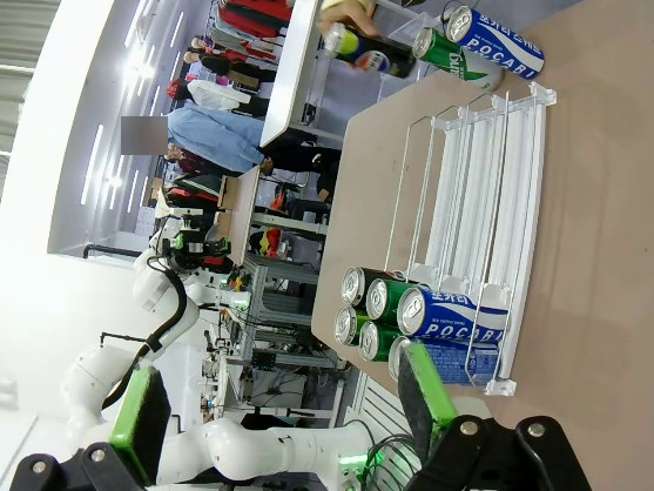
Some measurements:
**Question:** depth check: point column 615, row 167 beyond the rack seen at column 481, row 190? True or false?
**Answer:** False

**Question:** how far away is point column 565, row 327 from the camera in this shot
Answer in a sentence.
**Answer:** I'd say 0.41 m.

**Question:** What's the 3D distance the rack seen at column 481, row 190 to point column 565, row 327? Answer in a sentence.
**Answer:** It comes to 0.24 m.

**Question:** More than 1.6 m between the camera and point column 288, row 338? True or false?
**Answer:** True

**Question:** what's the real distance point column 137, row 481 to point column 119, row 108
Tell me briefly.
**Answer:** Somewhere around 4.81 m.

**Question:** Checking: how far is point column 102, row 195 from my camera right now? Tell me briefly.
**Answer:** Around 4.26 m.

